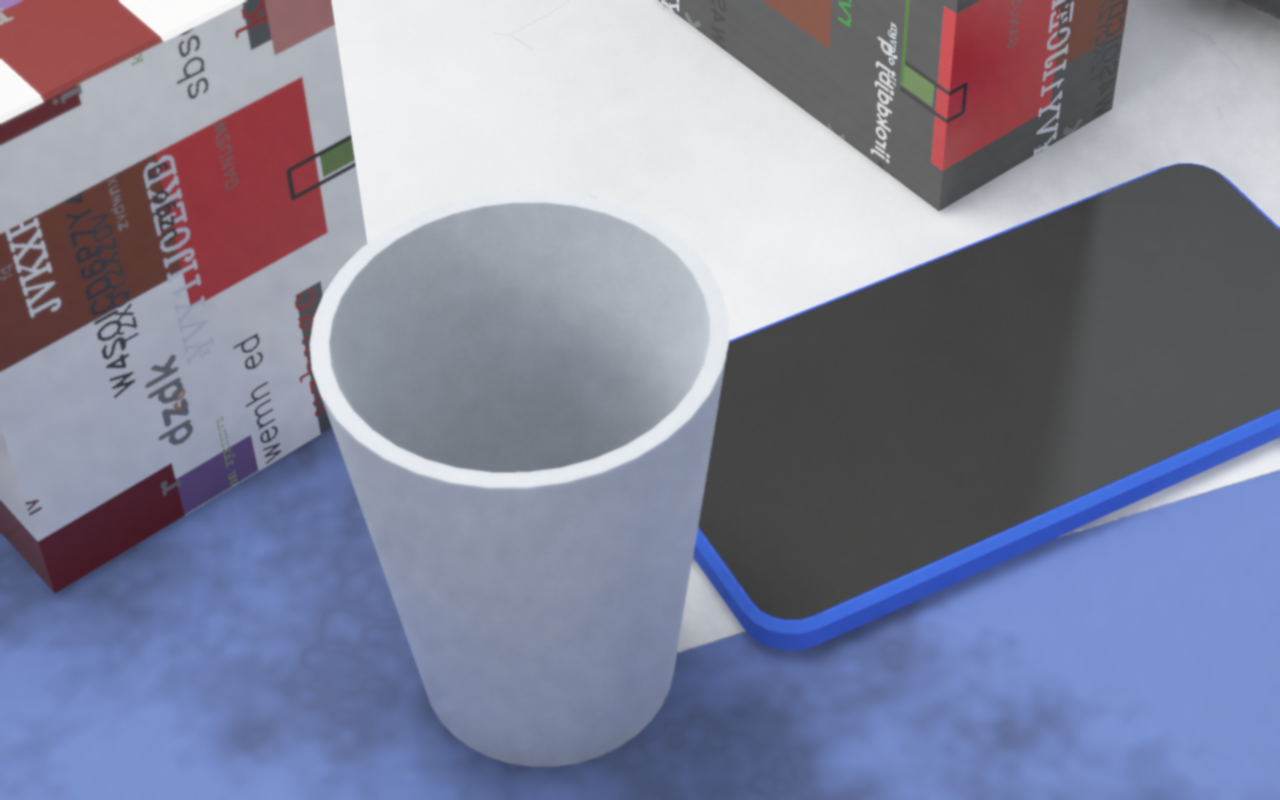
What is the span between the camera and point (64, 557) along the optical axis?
1.518 ft

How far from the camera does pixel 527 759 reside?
435 millimetres

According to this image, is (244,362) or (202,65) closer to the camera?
(202,65)

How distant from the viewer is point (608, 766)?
1.435 feet

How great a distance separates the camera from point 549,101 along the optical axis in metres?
0.57

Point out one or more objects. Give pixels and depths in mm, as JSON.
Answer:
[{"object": "cup", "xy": [525, 387], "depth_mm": 436}]

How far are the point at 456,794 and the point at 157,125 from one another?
5.13 inches

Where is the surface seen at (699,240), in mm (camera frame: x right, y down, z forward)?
(13, -35, 532)

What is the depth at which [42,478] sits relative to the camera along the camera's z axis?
0.45m

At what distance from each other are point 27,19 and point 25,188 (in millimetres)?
30

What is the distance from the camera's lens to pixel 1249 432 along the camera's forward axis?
47.9 centimetres

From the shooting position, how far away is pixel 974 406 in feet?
1.59

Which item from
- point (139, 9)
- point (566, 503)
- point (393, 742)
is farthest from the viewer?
point (393, 742)

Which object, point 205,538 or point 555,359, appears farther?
point 205,538

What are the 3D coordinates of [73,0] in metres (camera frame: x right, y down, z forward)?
(-0.097, -0.069, 0.414)

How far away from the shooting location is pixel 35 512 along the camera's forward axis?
0.45 meters

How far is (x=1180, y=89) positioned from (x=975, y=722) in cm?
19.1

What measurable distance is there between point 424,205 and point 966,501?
0.489 ft
